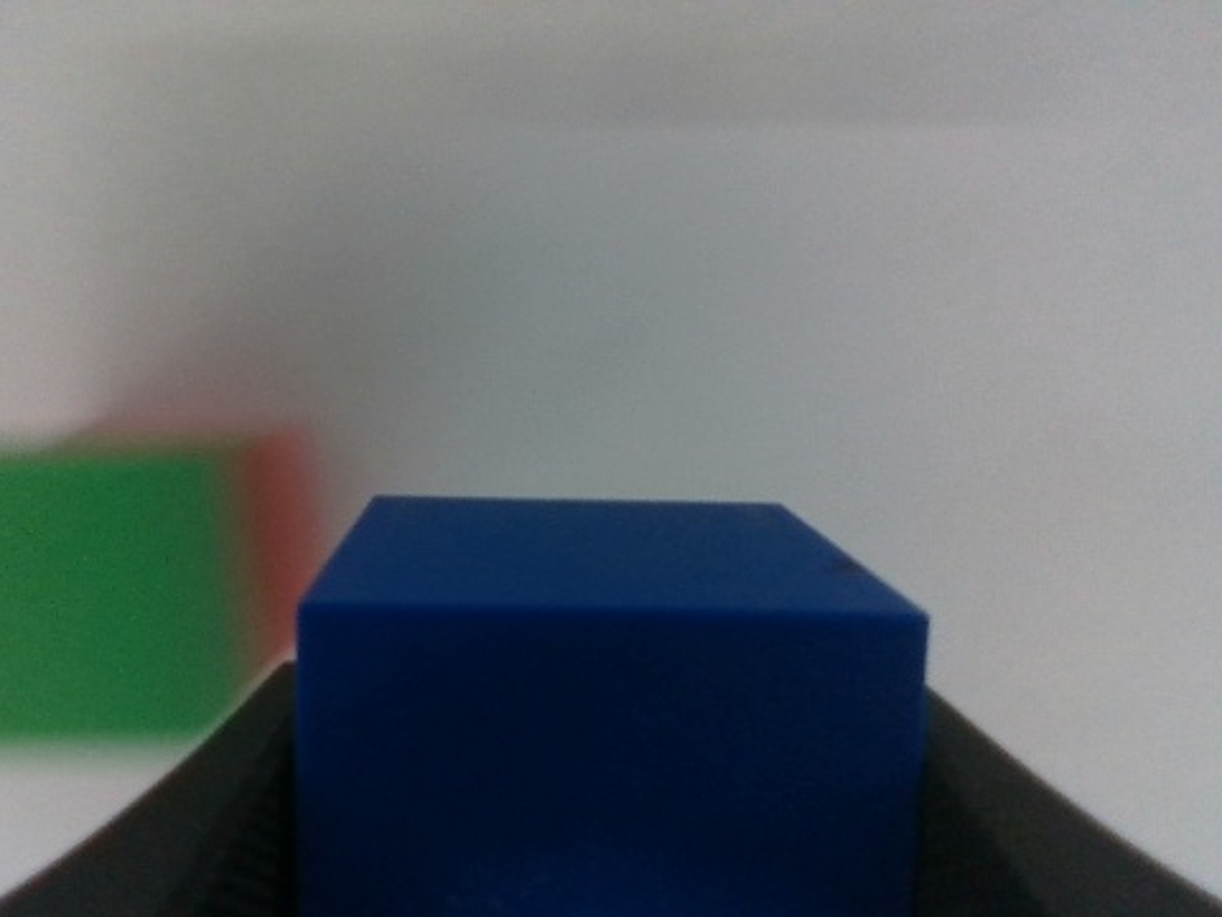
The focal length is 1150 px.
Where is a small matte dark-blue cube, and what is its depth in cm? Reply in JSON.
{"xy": [612, 678], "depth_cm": 11.0}
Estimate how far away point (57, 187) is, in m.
0.272
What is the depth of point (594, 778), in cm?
11.0
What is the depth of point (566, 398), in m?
0.278
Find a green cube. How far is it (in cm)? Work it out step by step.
Pixel: (57, 556)
Opposite edges: (49, 451), (55, 737)
Span in the image = √((55 − 49)² + (737 − 451)²) = 286 px
Actual span ≈ 4.5 cm
Depth = focal length × actual span ÷ span in the image = 1150 × 4.5 ÷ 286 = 18.1 cm
